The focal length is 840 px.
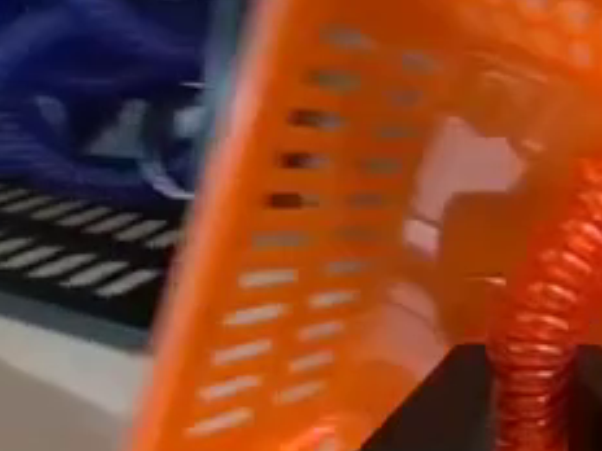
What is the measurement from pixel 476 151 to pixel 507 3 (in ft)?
0.126

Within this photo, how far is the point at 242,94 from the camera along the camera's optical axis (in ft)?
0.422

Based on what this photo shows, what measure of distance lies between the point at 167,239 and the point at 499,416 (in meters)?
0.098

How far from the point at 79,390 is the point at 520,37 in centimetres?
13.8

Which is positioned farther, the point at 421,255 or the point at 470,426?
the point at 421,255

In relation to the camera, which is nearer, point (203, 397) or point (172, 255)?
point (203, 397)

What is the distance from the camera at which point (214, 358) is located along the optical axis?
0.145 metres

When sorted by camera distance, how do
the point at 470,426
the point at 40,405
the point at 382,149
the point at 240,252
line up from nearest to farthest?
1. the point at 470,426
2. the point at 240,252
3. the point at 382,149
4. the point at 40,405

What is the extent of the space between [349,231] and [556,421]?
7.4cm

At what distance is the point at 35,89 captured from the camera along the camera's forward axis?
17.4cm

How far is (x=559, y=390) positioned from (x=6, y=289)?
4.07 inches

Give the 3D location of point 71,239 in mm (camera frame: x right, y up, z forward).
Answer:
(-45, -3, 179)

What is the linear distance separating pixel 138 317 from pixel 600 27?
0.299ft

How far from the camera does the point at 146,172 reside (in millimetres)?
188

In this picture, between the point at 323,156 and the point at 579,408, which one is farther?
the point at 323,156

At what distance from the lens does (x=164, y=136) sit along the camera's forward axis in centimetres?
18.4

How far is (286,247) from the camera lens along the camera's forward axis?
0.493 ft

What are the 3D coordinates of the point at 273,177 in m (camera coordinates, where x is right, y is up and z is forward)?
(-0.004, 0.008, 0.138)

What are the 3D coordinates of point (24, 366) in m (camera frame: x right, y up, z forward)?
(-0.067, -0.035, 0.224)

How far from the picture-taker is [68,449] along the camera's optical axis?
0.726 ft

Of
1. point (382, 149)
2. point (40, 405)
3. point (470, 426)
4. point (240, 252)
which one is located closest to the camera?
point (470, 426)

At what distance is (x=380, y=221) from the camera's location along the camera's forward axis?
0.171m

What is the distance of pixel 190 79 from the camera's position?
170 millimetres
